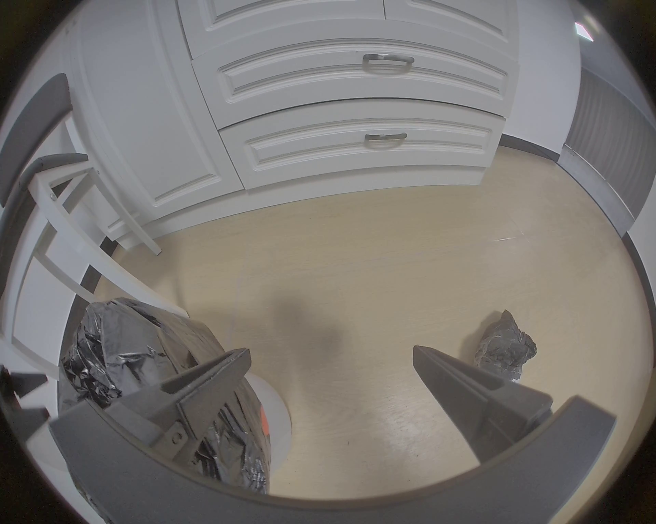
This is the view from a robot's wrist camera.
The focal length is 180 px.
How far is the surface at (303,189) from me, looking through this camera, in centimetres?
50 centimetres, roughly.
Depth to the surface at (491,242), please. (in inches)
14 inches from the camera.
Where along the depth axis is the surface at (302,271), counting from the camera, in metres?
It's roughly 0.38 metres from the lens.
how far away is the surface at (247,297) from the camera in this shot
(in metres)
About 0.36 metres from the camera.
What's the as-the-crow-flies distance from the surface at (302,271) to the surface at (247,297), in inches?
About 5 inches.
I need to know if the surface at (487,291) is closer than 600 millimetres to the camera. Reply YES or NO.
YES.
